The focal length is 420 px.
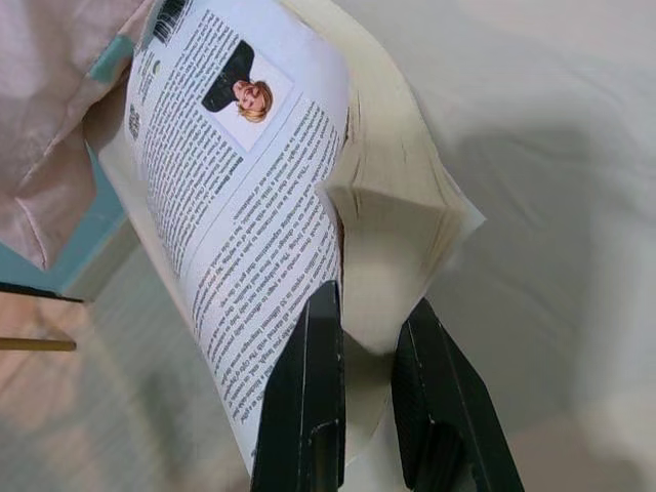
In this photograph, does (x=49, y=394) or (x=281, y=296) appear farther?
(x=49, y=394)

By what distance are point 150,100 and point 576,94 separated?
0.173 meters

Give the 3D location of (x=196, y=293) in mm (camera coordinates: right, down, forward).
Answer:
(-47, 19, 152)

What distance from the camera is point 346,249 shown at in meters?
0.079

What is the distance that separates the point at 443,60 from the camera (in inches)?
7.37

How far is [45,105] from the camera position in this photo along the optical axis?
0.795 ft

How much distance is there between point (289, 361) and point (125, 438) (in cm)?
89.3

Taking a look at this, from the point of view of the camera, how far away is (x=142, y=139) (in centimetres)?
19.0

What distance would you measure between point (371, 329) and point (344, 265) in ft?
0.044

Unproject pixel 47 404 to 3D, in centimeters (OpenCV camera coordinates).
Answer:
(-58.0, 34.2, 86.9)

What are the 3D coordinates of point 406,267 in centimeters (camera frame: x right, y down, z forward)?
(1.5, 0.5, 7.8)

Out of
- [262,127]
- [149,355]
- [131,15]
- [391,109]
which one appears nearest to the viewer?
[391,109]

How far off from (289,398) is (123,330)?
2.904 feet

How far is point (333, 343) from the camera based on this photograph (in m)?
0.075

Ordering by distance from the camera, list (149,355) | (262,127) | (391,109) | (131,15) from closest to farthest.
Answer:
(391,109) → (262,127) → (131,15) → (149,355)

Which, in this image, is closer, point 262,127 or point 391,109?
point 391,109

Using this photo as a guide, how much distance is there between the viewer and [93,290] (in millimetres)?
893

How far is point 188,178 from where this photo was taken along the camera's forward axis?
0.525 ft

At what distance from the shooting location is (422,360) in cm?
7.4

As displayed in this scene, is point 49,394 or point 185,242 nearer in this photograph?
point 185,242

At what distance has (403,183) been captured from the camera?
8.1 cm

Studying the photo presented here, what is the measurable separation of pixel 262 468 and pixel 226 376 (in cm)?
7.9

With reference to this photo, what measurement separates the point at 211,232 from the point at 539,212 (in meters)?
0.117
